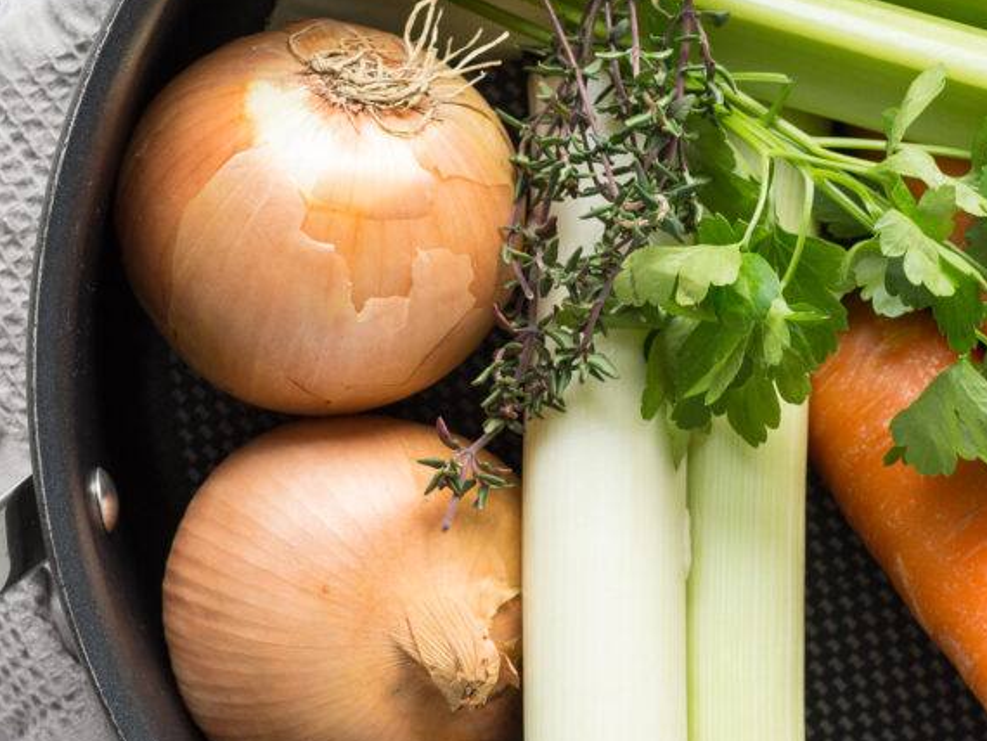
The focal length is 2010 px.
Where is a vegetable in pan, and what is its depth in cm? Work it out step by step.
Location: (321, 213)
Edges: (191, 364), (461, 51)
Span in the image = sqrt((461 - 191)^2 + (364 - 51)^2) = 413 px
Real span ≈ 7.9 cm
Distance = focal length * real span / span in the image = 2010 * 7.9 / 413 = 38.4 cm
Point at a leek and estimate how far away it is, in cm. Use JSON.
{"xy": [606, 677], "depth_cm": 39.3}
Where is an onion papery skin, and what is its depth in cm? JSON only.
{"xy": [347, 617], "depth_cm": 39.2}
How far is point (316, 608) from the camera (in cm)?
39.2
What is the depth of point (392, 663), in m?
0.393
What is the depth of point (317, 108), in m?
0.385
